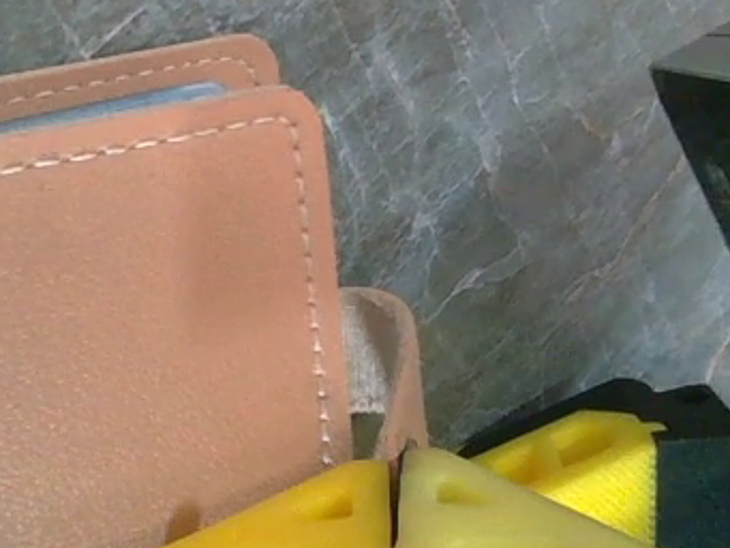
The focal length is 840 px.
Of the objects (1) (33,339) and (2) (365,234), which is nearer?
(1) (33,339)

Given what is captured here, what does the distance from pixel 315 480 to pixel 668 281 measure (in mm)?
132

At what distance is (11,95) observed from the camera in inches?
3.62

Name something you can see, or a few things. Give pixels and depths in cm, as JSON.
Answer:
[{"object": "pinkish-tan stitched leather card holder", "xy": [1, 401], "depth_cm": 7.8}]

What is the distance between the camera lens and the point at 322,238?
0.09 metres

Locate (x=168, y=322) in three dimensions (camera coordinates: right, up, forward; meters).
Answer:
(-0.019, -0.005, 0.083)

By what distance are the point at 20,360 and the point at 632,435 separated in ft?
0.32

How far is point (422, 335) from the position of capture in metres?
0.15

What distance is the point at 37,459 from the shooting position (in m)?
0.08

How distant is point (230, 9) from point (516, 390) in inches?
3.84

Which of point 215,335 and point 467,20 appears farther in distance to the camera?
point 467,20

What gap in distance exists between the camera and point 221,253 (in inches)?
3.27

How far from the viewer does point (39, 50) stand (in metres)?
0.10

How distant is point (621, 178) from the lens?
0.17 meters

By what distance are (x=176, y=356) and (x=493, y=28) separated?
0.08 meters

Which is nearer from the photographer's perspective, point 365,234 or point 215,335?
point 215,335

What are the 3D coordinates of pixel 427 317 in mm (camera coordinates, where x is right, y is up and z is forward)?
(11, -7, 148)

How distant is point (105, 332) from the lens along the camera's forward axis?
81 mm
